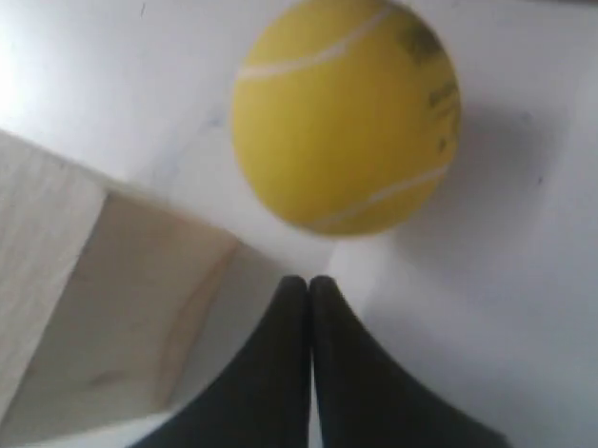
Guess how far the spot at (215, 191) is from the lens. 172mm
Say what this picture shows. It's a blurry close-up of a yellow tennis ball and a pale wooden block on a whitish surface, with a dark gripper-like shape at the bottom.
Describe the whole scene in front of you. A yellow tennis ball with pale seam lines sits on a whitish surface, near a light wooden block at the left. A dark, pointed shape, probably part of my gripper, rises from the bottom edge. The picture is rather blurry.
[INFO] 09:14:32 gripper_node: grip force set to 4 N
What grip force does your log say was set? 4 N
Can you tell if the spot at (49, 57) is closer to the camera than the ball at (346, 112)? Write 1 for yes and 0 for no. 0
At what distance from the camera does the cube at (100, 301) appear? 118mm
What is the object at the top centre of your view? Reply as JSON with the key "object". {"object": "yellow tennis ball"}
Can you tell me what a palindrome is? A palindrome is a word or phrase that reads the same forwards and backwards, such as "level".
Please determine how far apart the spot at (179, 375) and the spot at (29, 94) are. 156mm
